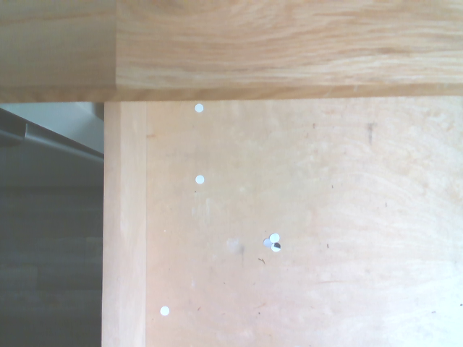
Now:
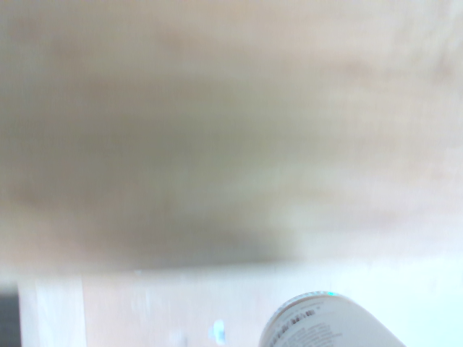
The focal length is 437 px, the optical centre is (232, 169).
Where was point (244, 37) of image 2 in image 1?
out of view
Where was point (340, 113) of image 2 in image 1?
out of view
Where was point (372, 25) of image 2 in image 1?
out of view
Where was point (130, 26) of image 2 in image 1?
out of view
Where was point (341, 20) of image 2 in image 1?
out of view
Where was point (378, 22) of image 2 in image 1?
out of view
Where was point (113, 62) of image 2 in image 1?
out of view
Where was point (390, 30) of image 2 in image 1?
out of view
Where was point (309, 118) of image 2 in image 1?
out of view
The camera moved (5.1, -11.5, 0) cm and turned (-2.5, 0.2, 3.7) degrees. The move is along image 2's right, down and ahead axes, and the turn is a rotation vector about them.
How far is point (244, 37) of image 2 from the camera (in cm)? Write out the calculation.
Same point in image 1: out of view, so can't triangulate
Depth by eye ≈ 21.3 cm
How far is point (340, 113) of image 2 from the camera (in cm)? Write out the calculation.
Same point in image 1: out of view, so can't triangulate
Depth by eye ≈ 21.4 cm
